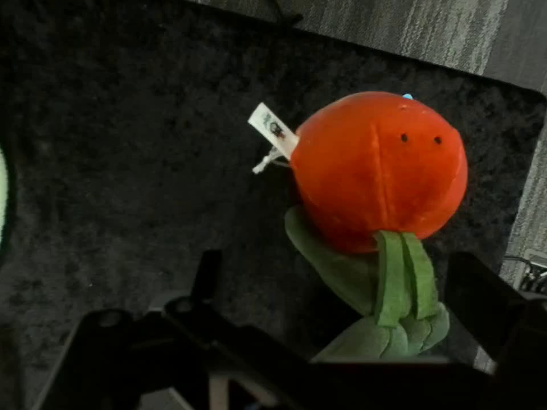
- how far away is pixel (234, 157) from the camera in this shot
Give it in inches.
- 9.5 in, roughly.
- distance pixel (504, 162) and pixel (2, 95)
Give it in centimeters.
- They're about 29.3 cm apart.
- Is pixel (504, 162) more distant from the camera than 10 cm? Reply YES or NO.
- YES
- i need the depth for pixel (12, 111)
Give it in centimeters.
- Depth: 22.4 cm.
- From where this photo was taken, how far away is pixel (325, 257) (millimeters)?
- About 206 mm from the camera.
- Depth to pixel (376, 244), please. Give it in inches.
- 7.3 in or so.
